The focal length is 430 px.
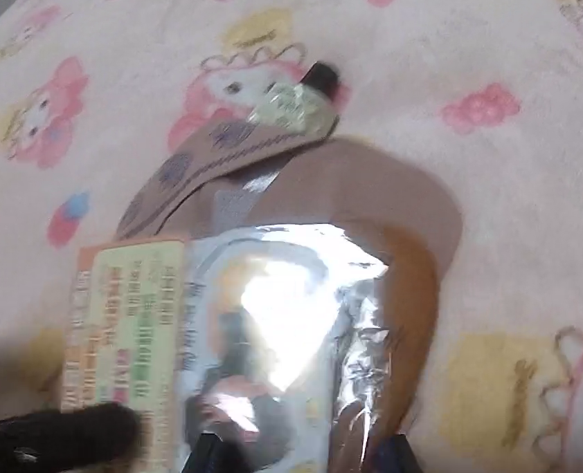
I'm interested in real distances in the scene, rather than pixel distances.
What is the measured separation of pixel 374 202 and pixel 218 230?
0.054 m

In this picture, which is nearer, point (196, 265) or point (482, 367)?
point (482, 367)

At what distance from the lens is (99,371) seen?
0.137 m

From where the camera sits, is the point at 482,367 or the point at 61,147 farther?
the point at 61,147

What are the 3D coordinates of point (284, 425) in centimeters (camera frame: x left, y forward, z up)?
(0.2, 11.5, -5.4)

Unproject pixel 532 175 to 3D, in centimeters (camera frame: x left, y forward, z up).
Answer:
(-8.3, 13.3, 2.5)

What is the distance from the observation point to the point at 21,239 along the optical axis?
20.7 cm

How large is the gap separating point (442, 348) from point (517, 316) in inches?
1.02

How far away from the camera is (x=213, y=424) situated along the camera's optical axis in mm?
120

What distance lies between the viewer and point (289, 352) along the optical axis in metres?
0.124

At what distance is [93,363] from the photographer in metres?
0.139

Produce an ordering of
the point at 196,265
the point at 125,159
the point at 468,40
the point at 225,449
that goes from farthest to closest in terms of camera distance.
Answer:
the point at 125,159 → the point at 468,40 → the point at 196,265 → the point at 225,449

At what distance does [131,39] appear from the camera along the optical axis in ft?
0.811

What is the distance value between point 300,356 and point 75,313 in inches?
3.58

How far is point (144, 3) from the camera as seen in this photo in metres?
0.266

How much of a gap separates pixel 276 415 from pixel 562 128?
5.73 inches

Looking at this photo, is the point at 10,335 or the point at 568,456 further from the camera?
the point at 10,335

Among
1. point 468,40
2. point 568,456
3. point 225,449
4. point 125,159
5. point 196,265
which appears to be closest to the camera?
point 568,456

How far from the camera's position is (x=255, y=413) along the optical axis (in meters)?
0.119

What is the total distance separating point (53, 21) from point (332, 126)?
33.6cm

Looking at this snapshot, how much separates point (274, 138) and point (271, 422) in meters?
0.102

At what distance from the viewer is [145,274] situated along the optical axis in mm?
147

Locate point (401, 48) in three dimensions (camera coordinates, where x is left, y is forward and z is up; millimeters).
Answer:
(-47, 176, 87)
